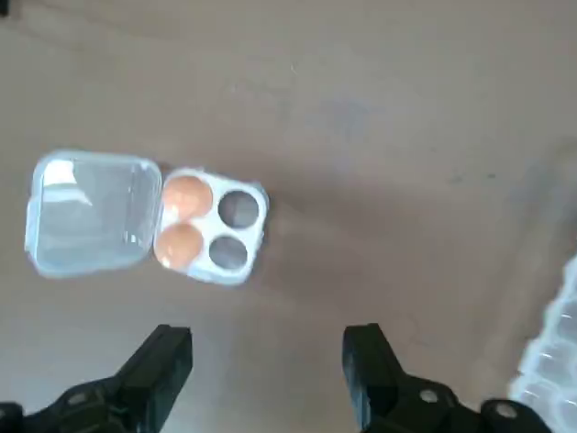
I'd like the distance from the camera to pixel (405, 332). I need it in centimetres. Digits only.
38.9

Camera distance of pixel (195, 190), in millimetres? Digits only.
324

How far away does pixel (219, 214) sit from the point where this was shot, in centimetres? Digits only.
34.9

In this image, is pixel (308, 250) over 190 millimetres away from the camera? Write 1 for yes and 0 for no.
1

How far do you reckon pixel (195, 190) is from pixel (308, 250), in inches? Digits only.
5.2

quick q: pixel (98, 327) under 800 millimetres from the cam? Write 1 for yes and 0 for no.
1

